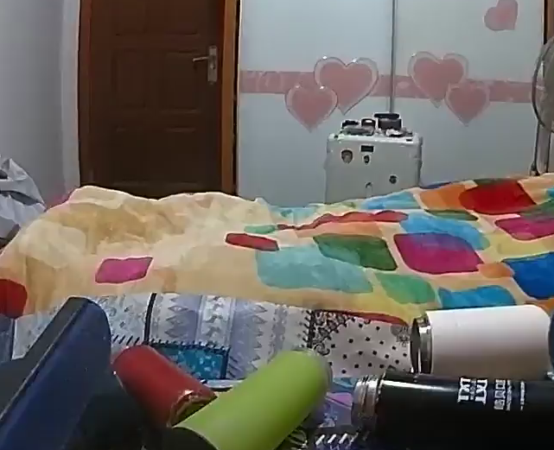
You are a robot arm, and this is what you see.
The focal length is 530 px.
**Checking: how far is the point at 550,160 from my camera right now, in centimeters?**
228.1

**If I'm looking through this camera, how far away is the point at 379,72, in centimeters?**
226.2

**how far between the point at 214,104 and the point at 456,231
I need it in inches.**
80.5

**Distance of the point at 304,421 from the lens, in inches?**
18.5

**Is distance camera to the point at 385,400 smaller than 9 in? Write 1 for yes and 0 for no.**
0

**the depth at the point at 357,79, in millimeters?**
2273

